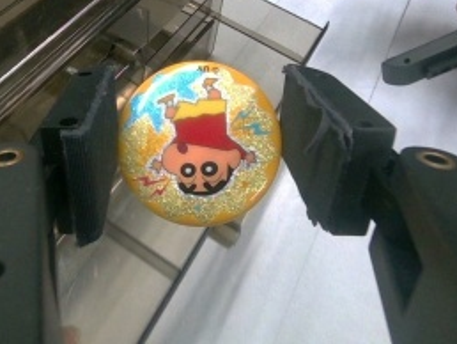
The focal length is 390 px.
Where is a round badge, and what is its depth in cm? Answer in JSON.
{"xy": [201, 128], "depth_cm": 9.4}
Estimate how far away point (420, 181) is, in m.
0.069
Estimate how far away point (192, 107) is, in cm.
9.4
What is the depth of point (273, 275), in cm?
18.9
